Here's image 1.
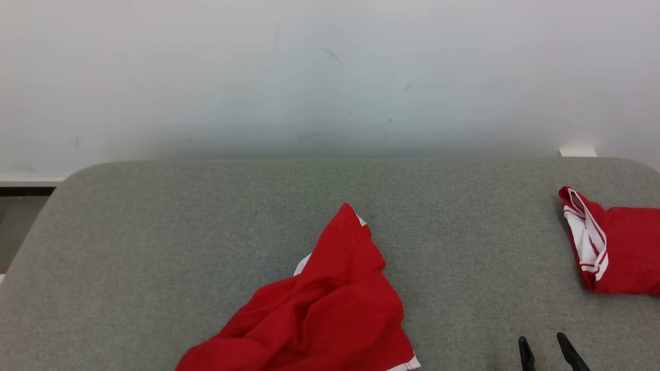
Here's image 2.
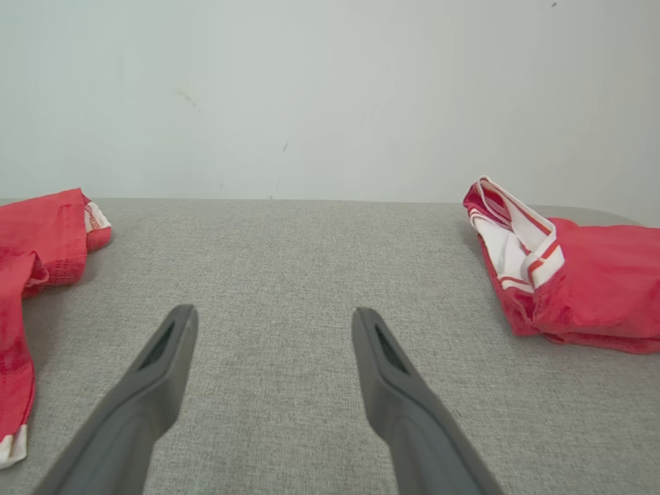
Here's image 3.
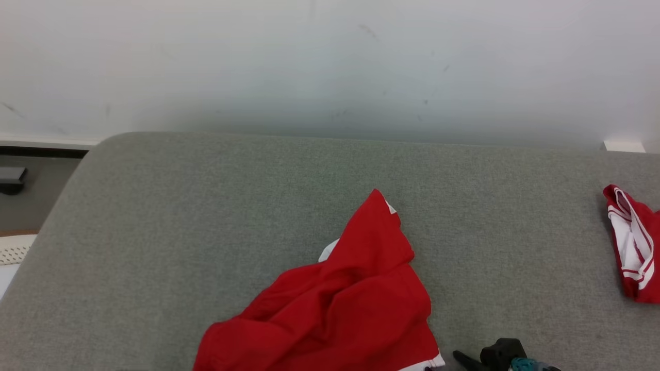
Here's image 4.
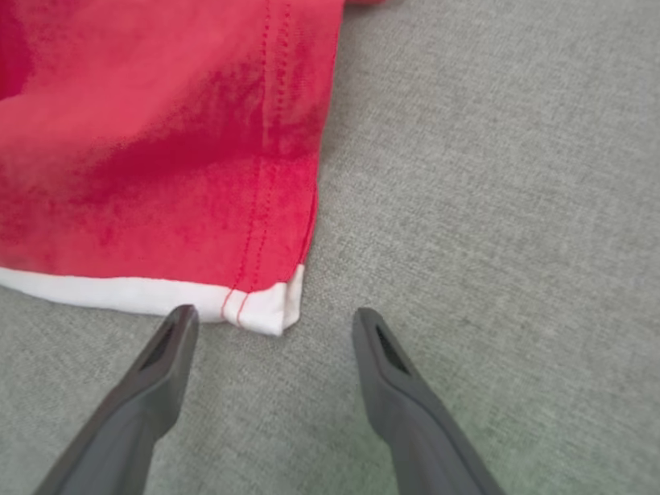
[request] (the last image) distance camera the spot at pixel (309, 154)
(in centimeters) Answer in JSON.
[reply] {"result_cm": 11.7}
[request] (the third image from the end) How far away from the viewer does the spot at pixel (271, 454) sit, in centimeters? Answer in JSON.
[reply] {"result_cm": 17.0}
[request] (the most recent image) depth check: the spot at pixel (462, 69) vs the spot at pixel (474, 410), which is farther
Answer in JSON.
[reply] {"result": "spot at pixel (462, 69)"}
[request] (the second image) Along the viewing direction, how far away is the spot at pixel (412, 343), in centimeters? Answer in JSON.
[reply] {"result_cm": 23.3}
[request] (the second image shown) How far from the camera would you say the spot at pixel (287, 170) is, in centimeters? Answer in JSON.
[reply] {"result_cm": 68.2}
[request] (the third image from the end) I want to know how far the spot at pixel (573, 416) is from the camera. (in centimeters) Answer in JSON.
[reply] {"result_cm": 20.2}
